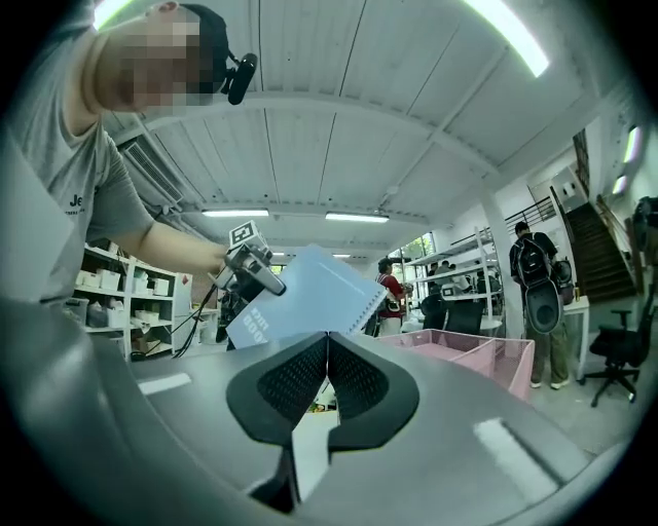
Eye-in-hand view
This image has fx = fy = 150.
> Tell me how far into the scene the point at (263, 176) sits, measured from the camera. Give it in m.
2.107 metres
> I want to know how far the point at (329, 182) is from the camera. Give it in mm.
2318 millimetres
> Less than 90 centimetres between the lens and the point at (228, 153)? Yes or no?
No
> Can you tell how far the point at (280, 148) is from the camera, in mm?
1665 millimetres
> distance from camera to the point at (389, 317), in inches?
81.5 inches
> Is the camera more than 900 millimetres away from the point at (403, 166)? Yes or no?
Yes
